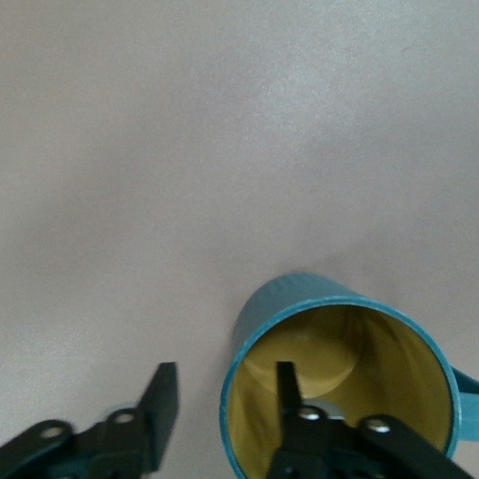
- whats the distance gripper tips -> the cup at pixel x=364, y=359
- 8.7 cm
